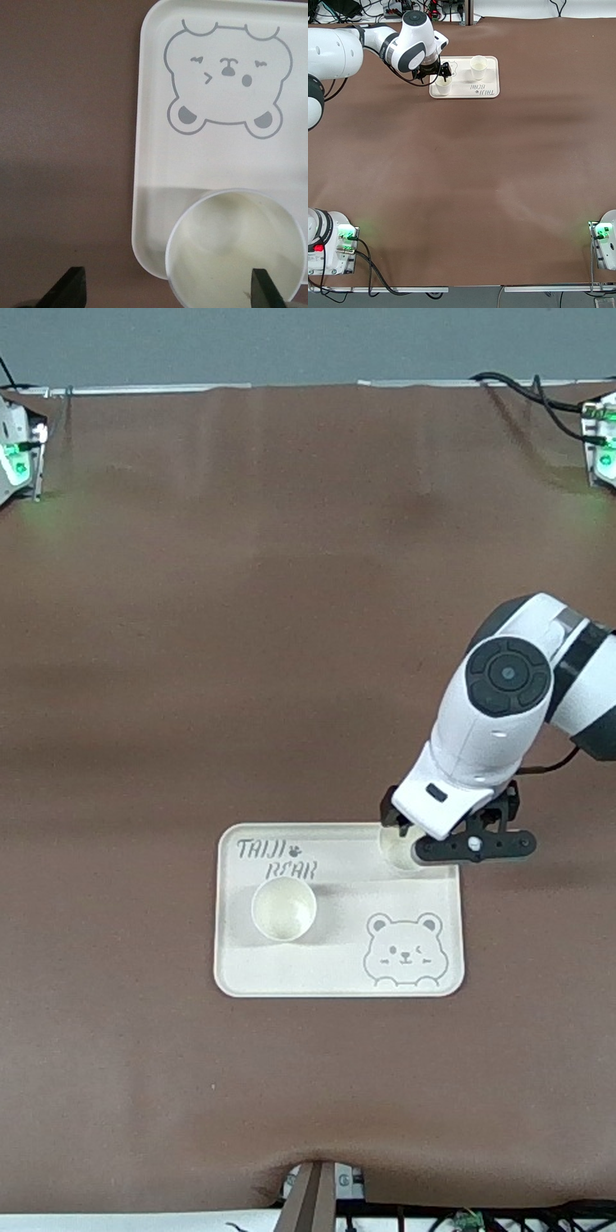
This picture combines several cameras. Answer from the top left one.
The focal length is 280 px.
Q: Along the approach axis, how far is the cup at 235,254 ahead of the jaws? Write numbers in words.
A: sixty-eight millimetres
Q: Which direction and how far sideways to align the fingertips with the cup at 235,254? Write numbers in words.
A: fifty-one millimetres to the right
